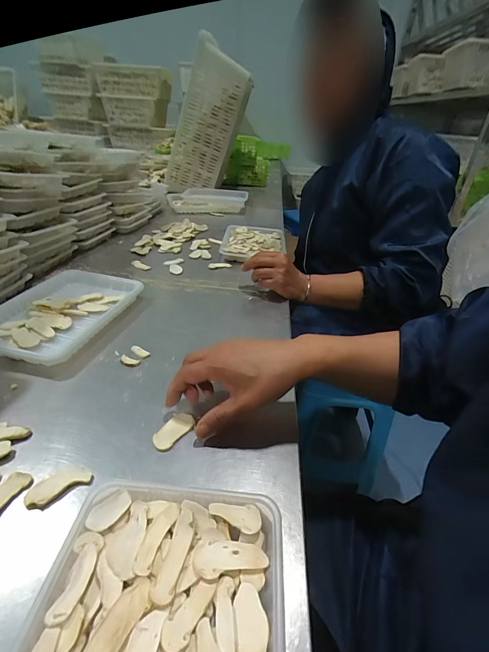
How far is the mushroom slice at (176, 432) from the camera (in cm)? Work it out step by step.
Endpoints: (154, 448), (192, 415)
Actual size ≈ 5.4 cm
Size in pixels = √((192 − 154)² + (448 − 415)²) = 50 px
Focal length ≈ 330 px
Depth = focal length × actual size ÷ size in pixels = 330 × 5.4 ÷ 50 = 35.6 cm
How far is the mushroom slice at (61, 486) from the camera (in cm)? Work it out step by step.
Endpoints: (23, 504), (88, 470)
Actual size ≈ 6.6 cm
Size in pixels = √((88 − 23)² + (504 − 470)²) = 73 px
Depth = focal length × actual size ÷ size in pixels = 330 × 6.6 ÷ 73 = 29.8 cm
